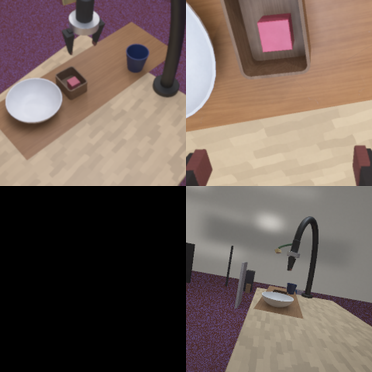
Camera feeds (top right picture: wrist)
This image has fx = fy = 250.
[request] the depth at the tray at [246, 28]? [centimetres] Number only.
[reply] 28.9
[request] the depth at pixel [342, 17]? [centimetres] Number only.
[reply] 27.0
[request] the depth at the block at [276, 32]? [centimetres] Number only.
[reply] 25.4
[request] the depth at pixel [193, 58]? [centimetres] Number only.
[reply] 31.4
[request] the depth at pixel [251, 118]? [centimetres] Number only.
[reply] 35.7
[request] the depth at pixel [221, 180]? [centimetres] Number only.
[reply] 42.9
